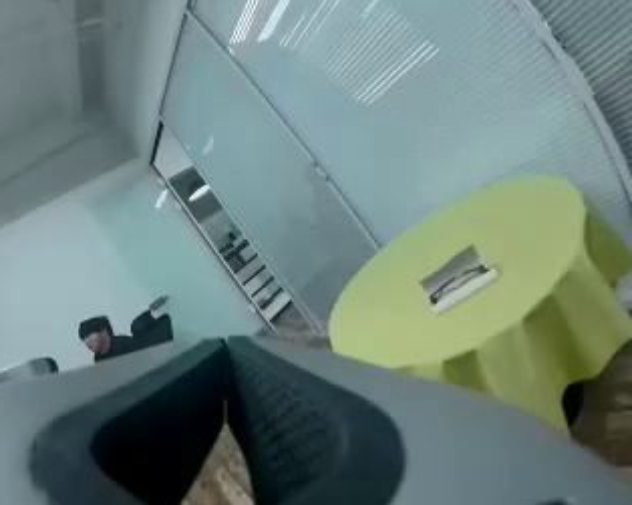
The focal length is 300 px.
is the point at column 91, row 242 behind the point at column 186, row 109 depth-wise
yes
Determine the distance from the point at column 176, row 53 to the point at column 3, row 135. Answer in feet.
7.2 ft
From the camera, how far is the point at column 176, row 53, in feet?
4.9 ft
